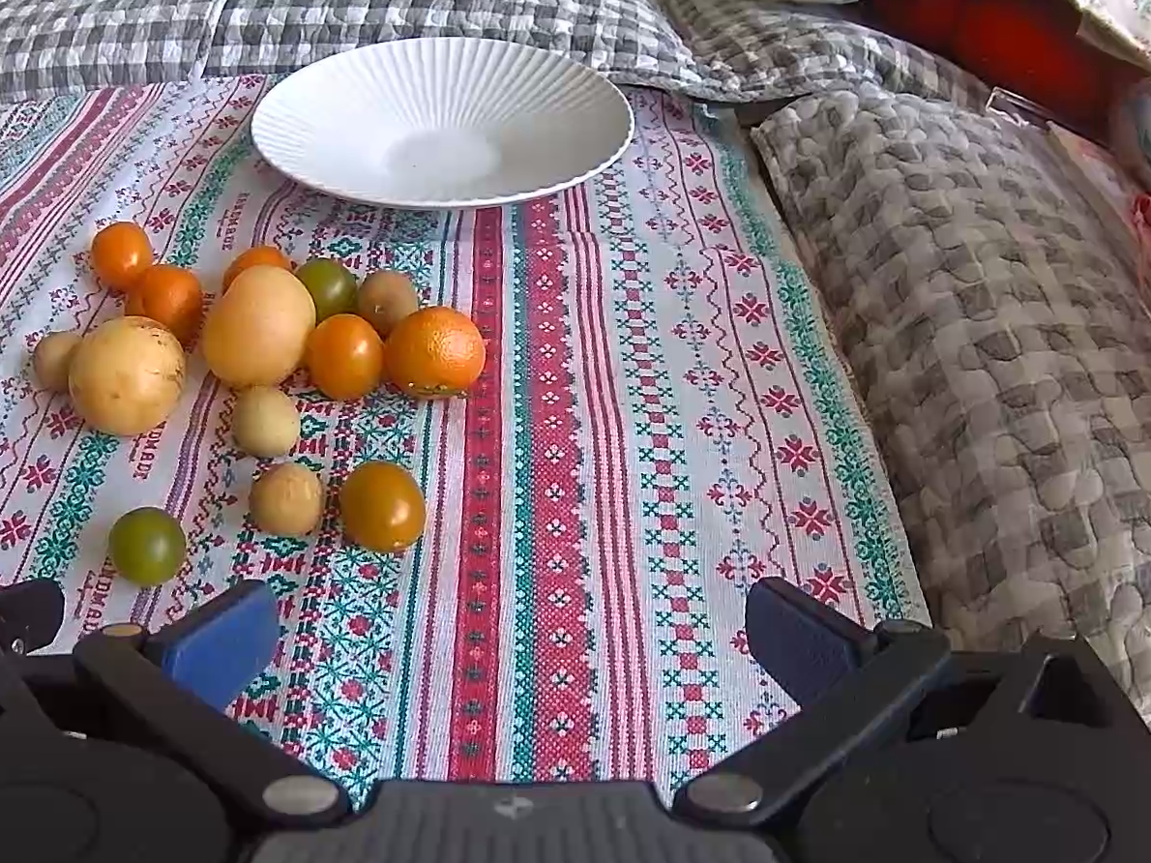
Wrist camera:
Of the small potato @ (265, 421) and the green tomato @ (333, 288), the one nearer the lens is the small potato.
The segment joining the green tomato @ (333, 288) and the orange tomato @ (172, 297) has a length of 0.07 metres.
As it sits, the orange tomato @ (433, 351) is 0.03 metres tall.
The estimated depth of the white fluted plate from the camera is 0.42 metres.
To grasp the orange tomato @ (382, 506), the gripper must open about 0.03 metres.
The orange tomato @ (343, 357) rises 0.02 metres from the table.
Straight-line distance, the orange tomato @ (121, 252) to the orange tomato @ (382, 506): 0.20 metres.
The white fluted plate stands 0.03 metres high.
